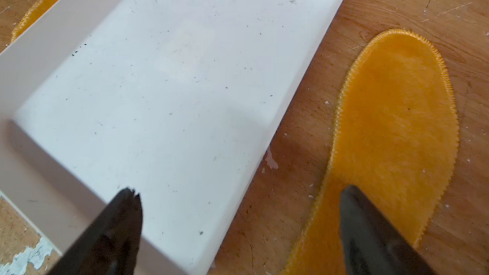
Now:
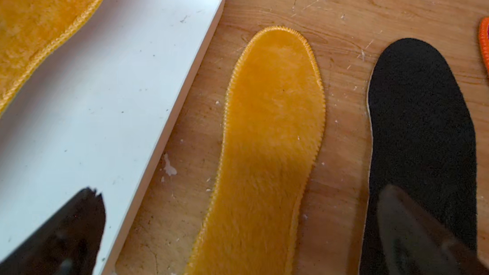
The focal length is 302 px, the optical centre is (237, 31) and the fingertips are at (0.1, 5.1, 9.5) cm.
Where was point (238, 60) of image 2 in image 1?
[355, 60]
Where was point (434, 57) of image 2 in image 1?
out of view
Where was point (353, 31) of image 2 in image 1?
out of view
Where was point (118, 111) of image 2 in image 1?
[222, 86]
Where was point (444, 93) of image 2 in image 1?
out of view
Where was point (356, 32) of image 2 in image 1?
out of view
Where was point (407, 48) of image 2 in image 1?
out of view
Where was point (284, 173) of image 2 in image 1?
[402, 206]
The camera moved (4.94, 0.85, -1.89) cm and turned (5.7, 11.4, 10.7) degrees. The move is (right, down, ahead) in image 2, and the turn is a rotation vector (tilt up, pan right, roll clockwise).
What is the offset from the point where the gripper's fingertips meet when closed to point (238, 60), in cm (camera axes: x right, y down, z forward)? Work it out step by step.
Match in image 1: (355, 60)
Lens distortion: small
Without the rotation = (355, 60) rotated by (-5.7, -11.4, -10.7) degrees = (297, 72)
Disparity in x = 297 − 238 = 59 px
Pixels from centre = 297 − 237 = 60 px
Depth = (focal length × move right − pixels from centre × move ahead) / disparity = (302 × 4.94 − 60 × (-1.89)) / 59 = (1491.88 − (-113.4)) / 59 = 1605.28 / 59 = 27.2 cm
Right of the camera ≈ 0.0 cm
Down from the camera ≈ 2.4 cm
From the fingertips = (right, down, depth) − fingertips = (0.0, 2.4, 27.2) − (0.1, 5.1, 9.5) = (-0.1, -2.7, 17.7) cm
Between the fingers? no
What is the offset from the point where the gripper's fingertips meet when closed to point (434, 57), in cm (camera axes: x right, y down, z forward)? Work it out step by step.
Match in image 1: out of view, so can't triangulate
Estimated depth ≈ 27.5 cm
Right of the camera = (x − centre x) × depth / focal length = (434 − 237) × 27.5 / 302 = 17.9 cm
Down from the camera = (y − centre y) × depth / focal length = (57 − 31) × 27.5 / 302 = 2.4 cm
From the fingertips = (right, down, depth) − fingertips = (17.9, 2.4, 27.5) − (0.1, 5.1, 9.5) = (17.8, -2.7, 18.0) cm
Between the fingers? no
